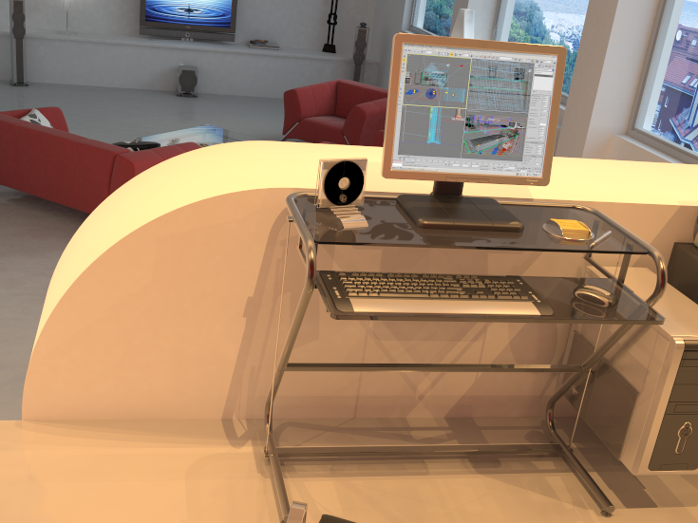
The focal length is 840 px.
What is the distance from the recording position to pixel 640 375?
89.3 inches

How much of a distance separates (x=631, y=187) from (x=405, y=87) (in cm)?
98

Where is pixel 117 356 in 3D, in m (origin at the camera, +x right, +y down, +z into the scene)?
(-0.66, 0.27, 2.37)

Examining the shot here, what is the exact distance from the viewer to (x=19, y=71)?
35.9 feet

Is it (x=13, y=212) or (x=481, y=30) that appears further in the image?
(x=481, y=30)

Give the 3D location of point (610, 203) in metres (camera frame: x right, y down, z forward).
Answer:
(0.76, -0.17, 2.53)

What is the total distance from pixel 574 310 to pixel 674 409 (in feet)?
1.40

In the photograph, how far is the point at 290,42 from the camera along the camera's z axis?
493 inches

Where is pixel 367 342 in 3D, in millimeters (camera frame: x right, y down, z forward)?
(53, 242, 2531)

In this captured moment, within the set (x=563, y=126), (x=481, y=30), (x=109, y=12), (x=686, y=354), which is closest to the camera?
(x=686, y=354)

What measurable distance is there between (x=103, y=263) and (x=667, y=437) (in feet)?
5.11

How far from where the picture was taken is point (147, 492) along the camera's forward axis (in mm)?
2165

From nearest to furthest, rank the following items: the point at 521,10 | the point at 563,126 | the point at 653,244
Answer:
1. the point at 653,244
2. the point at 563,126
3. the point at 521,10

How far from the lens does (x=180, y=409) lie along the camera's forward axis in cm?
248

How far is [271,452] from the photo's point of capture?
2336 mm

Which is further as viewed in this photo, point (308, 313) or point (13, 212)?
point (13, 212)

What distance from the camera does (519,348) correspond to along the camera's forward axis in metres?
2.66

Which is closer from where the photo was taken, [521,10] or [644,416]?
[644,416]

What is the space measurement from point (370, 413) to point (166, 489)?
72 cm

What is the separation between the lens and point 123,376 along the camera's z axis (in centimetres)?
240

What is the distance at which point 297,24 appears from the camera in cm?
1243

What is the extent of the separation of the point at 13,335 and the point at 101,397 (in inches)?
107

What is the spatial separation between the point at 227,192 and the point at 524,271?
926 millimetres
